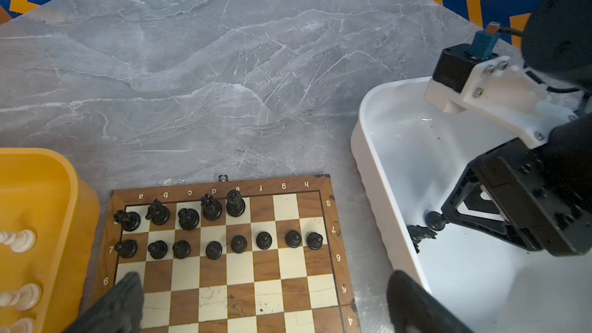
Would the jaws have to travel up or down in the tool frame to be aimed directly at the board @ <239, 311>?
down
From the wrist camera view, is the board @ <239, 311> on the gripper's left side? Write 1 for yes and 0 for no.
1
